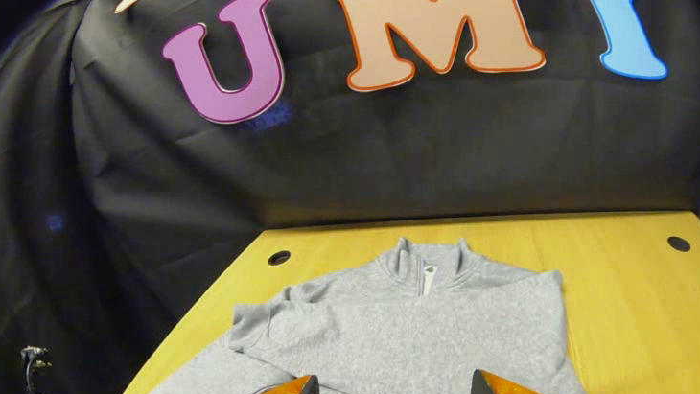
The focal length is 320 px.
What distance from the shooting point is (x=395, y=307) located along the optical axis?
1.382 ft

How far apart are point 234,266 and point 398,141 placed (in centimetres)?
48.2

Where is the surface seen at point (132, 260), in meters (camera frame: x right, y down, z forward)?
(-0.648, 0.165, 0.725)

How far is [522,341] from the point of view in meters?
0.283

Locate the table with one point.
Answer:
[688,341]

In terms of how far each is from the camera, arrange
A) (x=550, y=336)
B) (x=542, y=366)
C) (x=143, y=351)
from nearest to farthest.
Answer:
(x=542, y=366)
(x=550, y=336)
(x=143, y=351)

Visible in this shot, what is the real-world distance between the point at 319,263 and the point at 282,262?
96 mm

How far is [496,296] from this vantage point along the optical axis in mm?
365

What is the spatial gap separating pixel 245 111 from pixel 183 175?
0.273 meters

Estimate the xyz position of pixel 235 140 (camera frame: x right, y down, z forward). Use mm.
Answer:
(-252, -149, 639)

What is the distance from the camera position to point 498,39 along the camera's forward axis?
1.458 feet

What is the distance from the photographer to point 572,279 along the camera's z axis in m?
0.362

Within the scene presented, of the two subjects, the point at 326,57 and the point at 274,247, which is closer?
the point at 326,57

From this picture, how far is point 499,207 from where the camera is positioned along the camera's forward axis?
57.2 centimetres

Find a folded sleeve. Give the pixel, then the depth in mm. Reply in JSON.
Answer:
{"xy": [275, 327], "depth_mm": 437}

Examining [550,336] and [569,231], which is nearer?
[550,336]

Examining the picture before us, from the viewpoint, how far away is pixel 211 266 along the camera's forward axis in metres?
0.756

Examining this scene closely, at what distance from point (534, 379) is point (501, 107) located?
49.7 centimetres

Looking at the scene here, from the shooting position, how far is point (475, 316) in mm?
349
